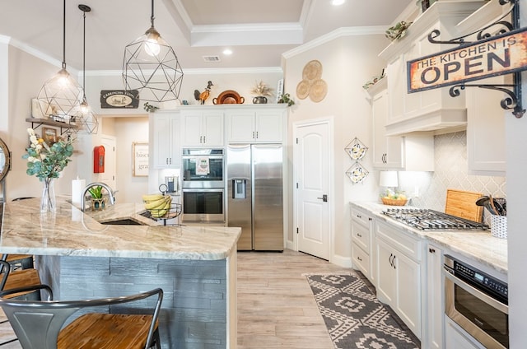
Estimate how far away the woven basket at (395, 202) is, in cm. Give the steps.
Edge pixels: (381, 200), (407, 202)
True size ≈ 31.0 cm
Size in the image = √((407 - 381)² + (202 - 200)²) = 26 px
Focal length ≈ 250 px
Distance = focal length × true size / size in the image = 250 × 31.0 / 26 = 298.1 cm
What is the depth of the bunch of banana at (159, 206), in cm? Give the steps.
Edge pixels: (142, 199), (172, 199)
True size ≈ 23.9 cm
Size in the image = 172 - 142 = 30 px
Distance = focal length × true size / size in the image = 250 × 23.9 / 30 = 199.2 cm
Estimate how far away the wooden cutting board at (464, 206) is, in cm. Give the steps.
Edge pixels: (444, 208), (483, 208)
True size ≈ 33.5 cm
Size in the image = 483 - 444 = 39 px
Distance = focal length × true size / size in the image = 250 × 33.5 / 39 = 214.7 cm
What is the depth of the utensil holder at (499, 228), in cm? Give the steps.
Edge pixels: (498, 215), (498, 238)
True size ≈ 15.2 cm
Size in the image = 238 - 215 = 23 px
Distance = focal length × true size / size in the image = 250 × 15.2 / 23 = 165.2 cm
